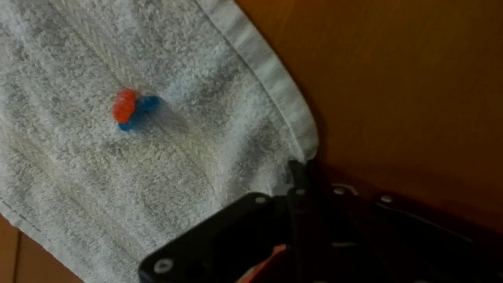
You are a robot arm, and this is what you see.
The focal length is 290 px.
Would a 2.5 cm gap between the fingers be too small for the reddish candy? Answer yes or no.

No

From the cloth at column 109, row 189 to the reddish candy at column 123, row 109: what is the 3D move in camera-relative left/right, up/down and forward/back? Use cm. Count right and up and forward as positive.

[2.6, 5.0, -3.5]

